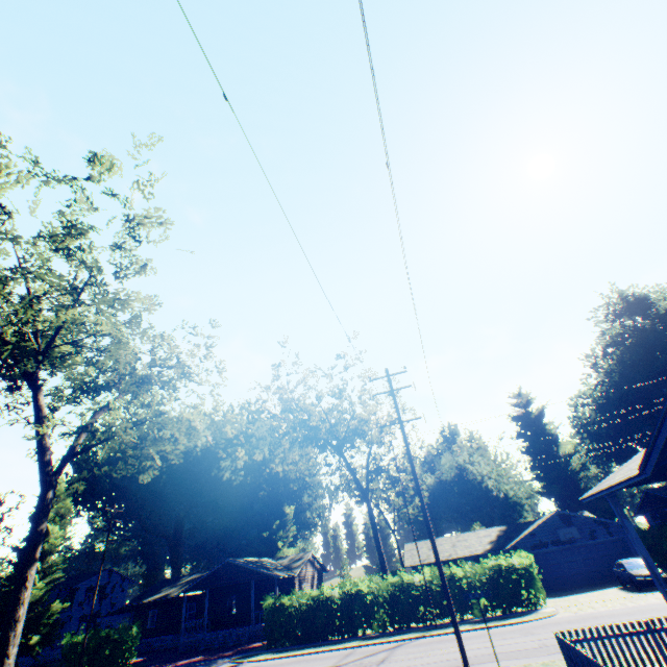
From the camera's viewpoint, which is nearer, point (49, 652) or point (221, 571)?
point (221, 571)

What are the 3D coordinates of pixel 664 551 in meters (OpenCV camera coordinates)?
(31.94, 21.07, 32.19)

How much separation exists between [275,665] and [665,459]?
903 inches

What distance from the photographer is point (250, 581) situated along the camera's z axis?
33.4 metres

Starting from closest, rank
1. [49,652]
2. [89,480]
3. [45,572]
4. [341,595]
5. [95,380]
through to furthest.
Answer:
[95,380] < [341,595] < [45,572] < [49,652] < [89,480]

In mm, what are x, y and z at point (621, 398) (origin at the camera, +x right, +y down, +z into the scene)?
(38505, 8704, 44562)

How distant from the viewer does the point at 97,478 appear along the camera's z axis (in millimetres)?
58438

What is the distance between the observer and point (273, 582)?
37.0 metres

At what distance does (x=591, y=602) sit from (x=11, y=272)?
37.5 meters

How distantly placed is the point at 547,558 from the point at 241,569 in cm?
2934

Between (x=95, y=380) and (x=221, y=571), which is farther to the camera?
(x=221, y=571)

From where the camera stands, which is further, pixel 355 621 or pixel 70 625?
pixel 70 625

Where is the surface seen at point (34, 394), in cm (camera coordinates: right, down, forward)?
(-1374, 281, 1535)

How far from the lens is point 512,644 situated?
15.1m

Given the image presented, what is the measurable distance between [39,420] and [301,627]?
23969mm

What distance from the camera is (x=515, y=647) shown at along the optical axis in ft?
47.8

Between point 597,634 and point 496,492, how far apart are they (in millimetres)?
56956

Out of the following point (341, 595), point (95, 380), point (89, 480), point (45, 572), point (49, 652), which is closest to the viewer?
point (95, 380)

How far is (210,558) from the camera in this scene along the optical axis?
62.3 m

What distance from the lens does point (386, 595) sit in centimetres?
2539

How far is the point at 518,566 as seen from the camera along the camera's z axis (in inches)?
894

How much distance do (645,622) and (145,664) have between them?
36.3m

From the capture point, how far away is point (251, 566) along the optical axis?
33.3 meters
